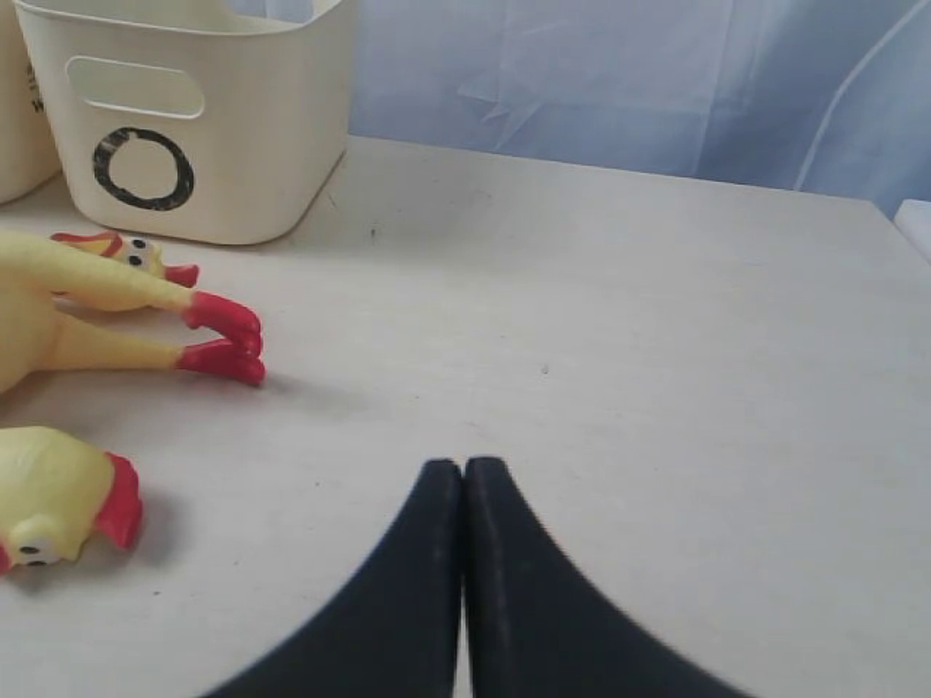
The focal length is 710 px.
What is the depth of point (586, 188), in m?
0.64
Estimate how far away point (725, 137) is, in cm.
76.2
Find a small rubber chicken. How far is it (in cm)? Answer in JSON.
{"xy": [44, 338], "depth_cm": 35.3}
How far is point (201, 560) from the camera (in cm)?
29.6
